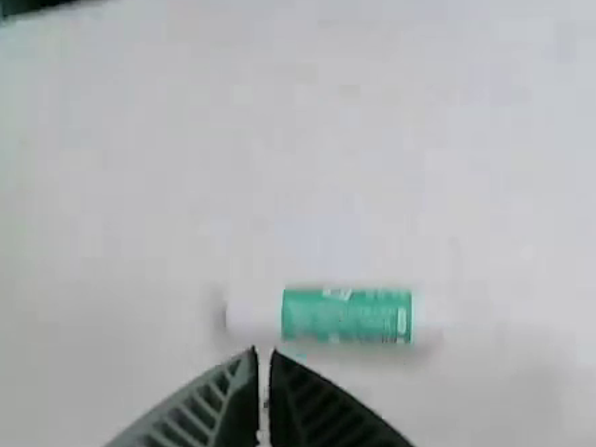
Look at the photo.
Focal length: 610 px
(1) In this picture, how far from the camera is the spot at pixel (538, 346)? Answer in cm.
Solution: 23.1 cm
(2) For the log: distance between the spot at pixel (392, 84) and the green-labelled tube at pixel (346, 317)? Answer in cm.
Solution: 10.9 cm
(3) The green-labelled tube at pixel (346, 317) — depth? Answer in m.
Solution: 0.230 m
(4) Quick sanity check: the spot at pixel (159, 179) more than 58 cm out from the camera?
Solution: No
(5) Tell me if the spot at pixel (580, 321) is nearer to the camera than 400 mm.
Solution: Yes
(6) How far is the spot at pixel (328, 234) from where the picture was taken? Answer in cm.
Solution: 25.7 cm
